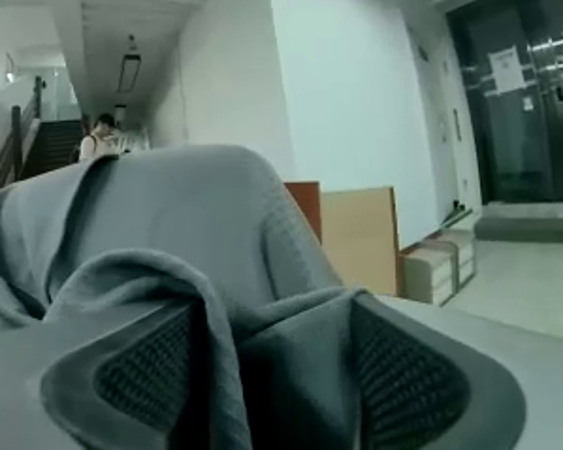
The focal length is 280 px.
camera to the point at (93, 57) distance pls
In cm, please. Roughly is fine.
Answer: 284
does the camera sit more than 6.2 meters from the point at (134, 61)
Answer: No
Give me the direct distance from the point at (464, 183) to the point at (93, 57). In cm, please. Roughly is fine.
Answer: 490
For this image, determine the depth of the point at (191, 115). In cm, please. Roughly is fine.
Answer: 277
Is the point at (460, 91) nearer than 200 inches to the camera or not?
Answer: Yes
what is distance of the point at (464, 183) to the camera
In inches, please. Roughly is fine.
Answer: 115
